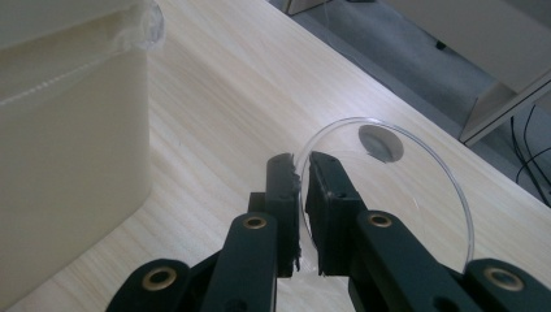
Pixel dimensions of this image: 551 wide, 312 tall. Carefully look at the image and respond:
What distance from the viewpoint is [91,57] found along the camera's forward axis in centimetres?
7.7

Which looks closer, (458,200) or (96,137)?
(96,137)

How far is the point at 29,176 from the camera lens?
8.6 cm

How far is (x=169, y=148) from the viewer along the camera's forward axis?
20.6cm

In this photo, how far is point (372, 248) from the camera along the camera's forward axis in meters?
0.060

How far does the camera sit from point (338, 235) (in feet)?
0.251

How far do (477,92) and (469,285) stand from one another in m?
2.072

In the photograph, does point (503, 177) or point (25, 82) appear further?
point (503, 177)

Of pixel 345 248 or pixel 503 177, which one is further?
pixel 503 177

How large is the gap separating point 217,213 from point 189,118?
0.272 feet

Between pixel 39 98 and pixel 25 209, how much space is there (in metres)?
0.049

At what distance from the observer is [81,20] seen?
0.217 ft

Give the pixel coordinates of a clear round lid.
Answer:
(417, 176)

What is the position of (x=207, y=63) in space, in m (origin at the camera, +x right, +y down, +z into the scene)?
(-0.064, -0.088, 0.267)

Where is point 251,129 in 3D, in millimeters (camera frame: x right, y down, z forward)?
(-20, -22, 238)

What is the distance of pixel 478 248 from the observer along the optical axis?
0.785 ft

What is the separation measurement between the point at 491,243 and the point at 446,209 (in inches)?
1.87

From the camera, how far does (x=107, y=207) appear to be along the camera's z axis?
14.2 centimetres
